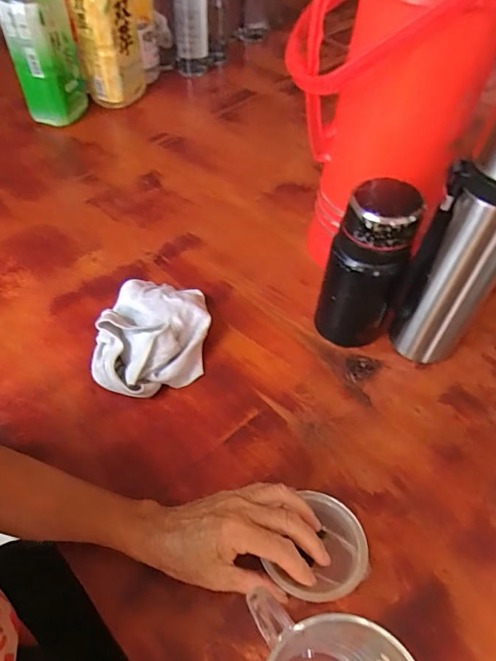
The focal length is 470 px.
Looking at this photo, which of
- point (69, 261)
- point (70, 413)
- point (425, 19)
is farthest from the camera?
point (69, 261)

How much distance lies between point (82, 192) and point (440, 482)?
1.933ft

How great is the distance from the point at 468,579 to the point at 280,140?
65.7cm

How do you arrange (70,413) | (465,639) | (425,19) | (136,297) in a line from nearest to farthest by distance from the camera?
(465,639) → (425,19) → (70,413) → (136,297)

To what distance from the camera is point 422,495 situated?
1.325 feet

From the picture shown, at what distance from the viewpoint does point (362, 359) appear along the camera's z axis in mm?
502

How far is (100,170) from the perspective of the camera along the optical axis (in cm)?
71.8

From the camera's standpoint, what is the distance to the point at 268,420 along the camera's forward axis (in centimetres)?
44.9

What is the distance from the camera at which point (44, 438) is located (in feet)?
1.40

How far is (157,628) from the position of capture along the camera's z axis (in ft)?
1.08

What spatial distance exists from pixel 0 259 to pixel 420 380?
518 millimetres

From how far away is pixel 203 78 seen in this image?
0.92 metres

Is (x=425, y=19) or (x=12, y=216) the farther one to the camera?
(x=12, y=216)

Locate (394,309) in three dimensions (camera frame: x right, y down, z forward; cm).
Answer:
(14.6, -1.8, 48.6)

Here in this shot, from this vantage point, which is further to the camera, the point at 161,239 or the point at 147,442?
the point at 161,239

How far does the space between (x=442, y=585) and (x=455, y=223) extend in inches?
11.34

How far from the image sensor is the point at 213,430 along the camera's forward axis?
1.442 feet

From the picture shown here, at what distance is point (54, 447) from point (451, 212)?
0.40 meters

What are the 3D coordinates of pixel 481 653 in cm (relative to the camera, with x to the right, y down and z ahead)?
(17.0, 23.6, 32.2)

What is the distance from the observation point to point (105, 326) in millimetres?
449

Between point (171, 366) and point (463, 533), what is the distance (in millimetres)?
299

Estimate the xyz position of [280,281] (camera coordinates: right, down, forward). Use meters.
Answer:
(0.038, -0.055, 0.573)

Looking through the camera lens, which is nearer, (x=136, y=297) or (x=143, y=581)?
(x=143, y=581)
